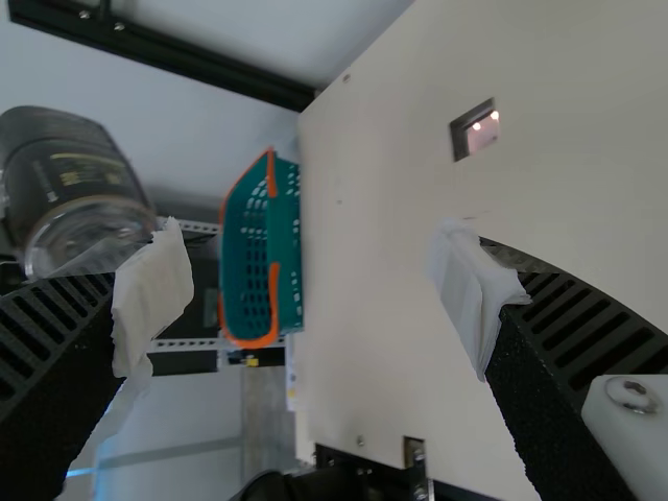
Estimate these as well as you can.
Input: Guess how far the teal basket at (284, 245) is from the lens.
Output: Looks like 73.8 centimetres.
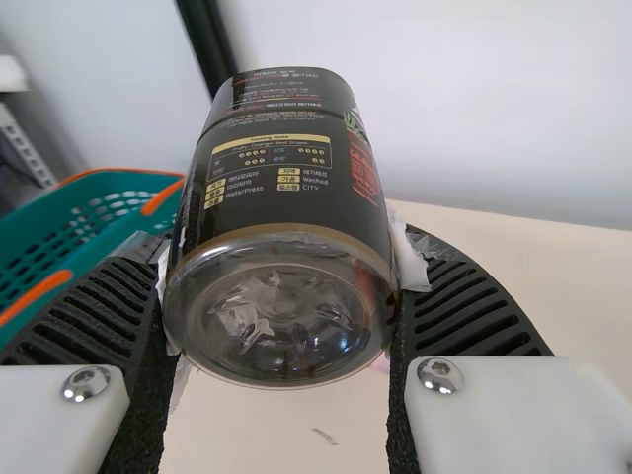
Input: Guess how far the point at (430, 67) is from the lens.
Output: Looks like 46.0 centimetres.
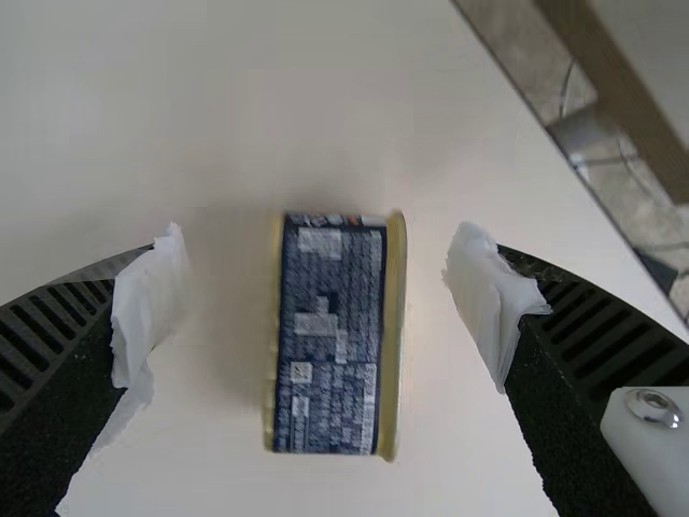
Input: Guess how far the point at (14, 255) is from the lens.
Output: Looks like 18.8 centimetres.
